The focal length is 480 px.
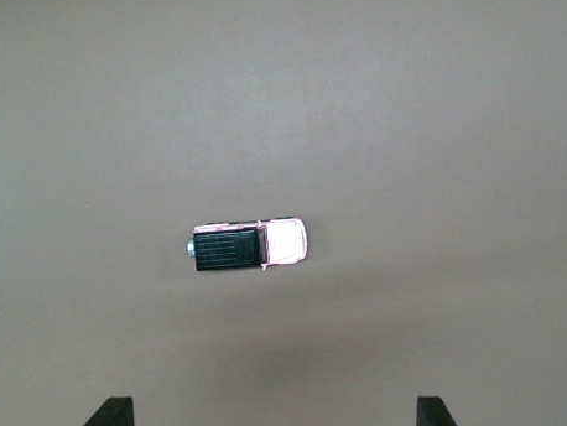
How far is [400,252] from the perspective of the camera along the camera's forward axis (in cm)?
55.1

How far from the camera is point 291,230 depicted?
1.770 feet

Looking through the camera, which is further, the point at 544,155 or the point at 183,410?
the point at 183,410

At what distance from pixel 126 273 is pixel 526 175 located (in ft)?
1.565

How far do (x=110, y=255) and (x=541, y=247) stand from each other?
1.649 ft

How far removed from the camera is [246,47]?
541 millimetres

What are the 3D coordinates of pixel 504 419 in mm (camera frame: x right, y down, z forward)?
(268, 250, 560)

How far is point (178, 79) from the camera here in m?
0.547

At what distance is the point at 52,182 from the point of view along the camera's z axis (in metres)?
0.562

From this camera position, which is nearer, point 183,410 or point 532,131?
point 532,131

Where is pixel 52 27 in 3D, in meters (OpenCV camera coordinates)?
(-0.256, -0.206, 0.548)

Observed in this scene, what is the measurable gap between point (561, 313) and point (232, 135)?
439mm

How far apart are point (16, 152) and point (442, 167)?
48.7 cm

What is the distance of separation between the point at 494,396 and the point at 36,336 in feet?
1.812

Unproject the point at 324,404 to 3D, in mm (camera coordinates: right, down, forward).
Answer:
(50, 230, 568)

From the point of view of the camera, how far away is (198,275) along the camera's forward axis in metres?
0.565

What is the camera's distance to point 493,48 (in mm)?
529

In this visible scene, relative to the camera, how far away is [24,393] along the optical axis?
582mm

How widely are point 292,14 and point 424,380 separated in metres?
0.450

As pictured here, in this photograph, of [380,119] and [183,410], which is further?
[183,410]

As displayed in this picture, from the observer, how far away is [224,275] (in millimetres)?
564
